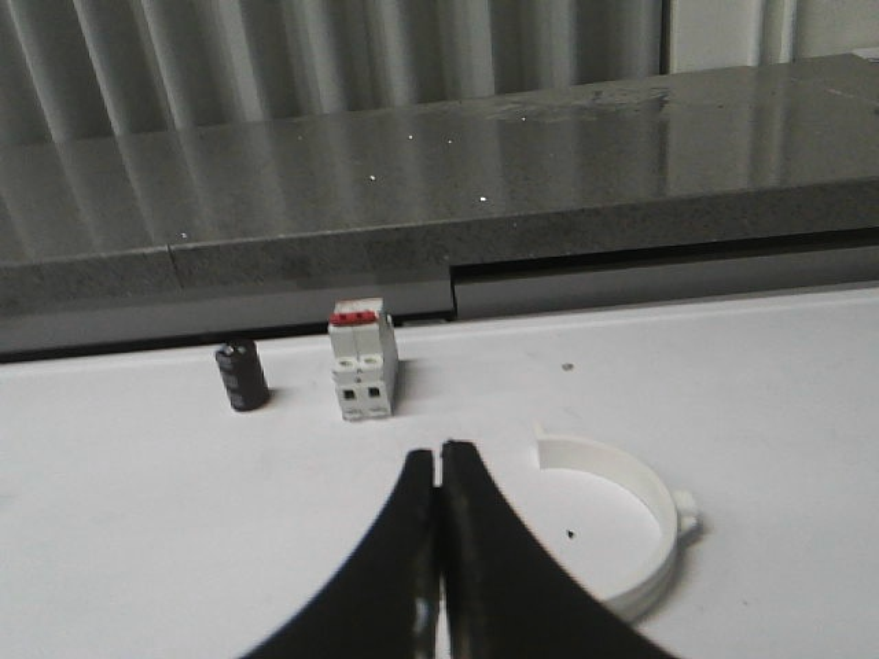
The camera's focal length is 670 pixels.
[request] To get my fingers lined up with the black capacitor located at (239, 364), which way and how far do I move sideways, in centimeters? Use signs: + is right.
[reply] -14.7
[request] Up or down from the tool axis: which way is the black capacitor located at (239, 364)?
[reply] down
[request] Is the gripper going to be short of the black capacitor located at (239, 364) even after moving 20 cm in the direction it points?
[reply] Yes.
